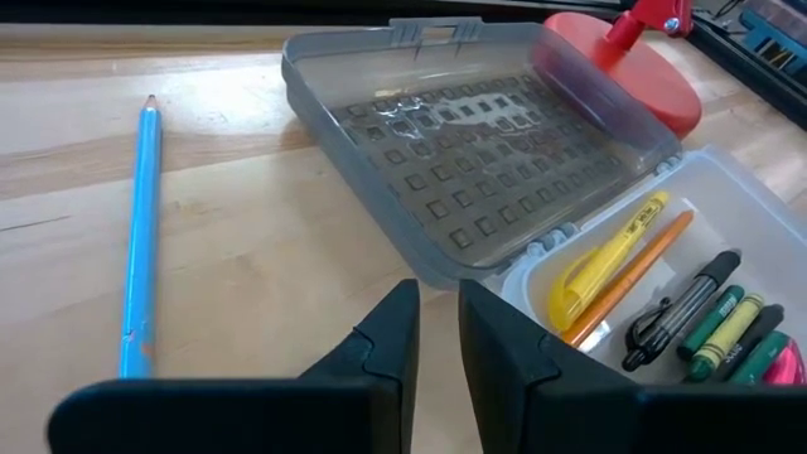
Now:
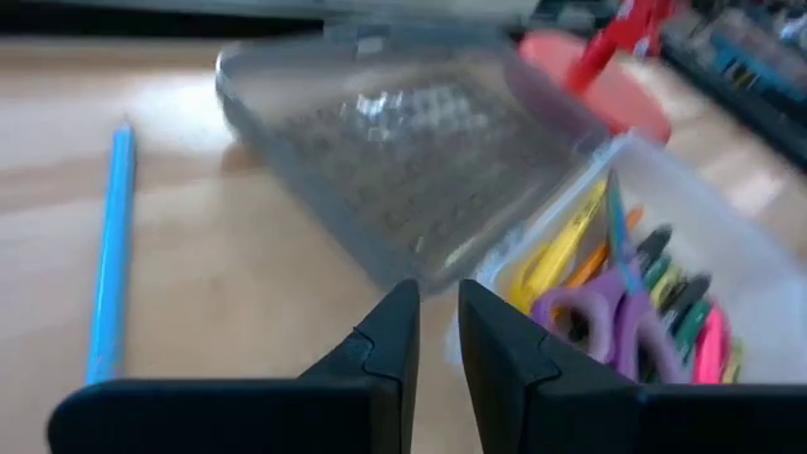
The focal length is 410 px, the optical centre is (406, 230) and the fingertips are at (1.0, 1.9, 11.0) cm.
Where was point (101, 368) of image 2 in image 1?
[133, 346]
